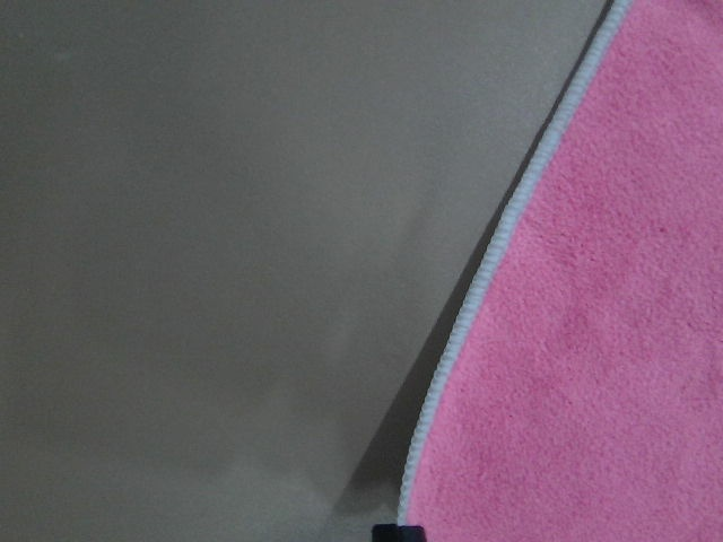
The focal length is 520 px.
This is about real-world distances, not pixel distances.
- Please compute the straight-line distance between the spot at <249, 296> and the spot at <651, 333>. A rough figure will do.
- 148 mm
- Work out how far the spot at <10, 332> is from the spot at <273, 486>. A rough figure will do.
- 89 mm
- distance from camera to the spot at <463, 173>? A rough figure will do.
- 178 mm
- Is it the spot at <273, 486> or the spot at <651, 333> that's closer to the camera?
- The spot at <273, 486>
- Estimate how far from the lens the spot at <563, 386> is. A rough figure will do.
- 189 mm
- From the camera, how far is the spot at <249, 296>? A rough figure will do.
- 162 mm
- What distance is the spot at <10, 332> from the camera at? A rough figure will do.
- 147 mm
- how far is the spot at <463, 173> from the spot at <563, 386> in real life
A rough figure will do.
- 85 mm
